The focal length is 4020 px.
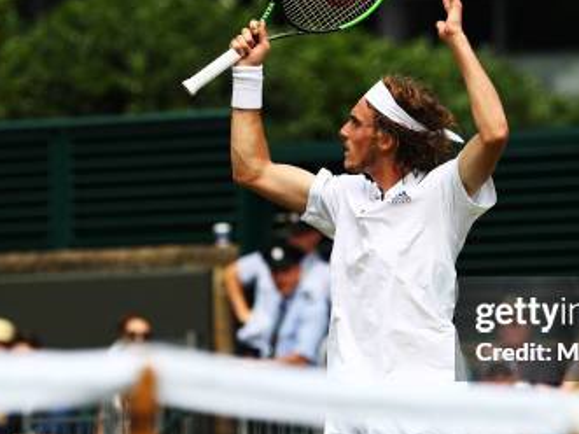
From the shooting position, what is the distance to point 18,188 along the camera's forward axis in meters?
26.9

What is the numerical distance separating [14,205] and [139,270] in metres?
1.73

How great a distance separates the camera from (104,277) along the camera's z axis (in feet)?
83.6

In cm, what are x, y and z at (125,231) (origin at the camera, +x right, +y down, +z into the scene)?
(-107, 10, 2614)

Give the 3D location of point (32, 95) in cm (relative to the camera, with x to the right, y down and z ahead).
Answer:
(-303, -143, 4739)

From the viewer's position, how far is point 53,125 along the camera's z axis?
2646 cm

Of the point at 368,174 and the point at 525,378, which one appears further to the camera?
the point at 525,378

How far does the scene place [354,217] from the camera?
37.5 feet

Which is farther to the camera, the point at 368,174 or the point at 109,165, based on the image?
the point at 109,165

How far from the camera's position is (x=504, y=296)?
14765 mm

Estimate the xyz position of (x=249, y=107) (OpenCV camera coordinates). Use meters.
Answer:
(-0.12, -0.32, 11.80)

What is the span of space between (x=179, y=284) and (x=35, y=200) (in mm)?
2341

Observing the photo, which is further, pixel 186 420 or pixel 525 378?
pixel 186 420

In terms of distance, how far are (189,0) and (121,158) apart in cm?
2109

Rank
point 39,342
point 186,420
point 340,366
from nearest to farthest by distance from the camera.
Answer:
point 340,366 < point 186,420 < point 39,342

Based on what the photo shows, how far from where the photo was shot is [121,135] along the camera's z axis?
85.6 ft

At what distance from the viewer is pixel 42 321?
25641 mm

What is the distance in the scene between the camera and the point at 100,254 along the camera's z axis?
26.0 meters

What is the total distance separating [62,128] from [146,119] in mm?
842

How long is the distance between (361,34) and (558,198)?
28276 mm

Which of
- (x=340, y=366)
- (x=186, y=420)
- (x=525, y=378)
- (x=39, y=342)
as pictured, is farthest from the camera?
(x=39, y=342)

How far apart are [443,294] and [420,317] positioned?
0.15 metres

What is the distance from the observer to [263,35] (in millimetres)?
11951
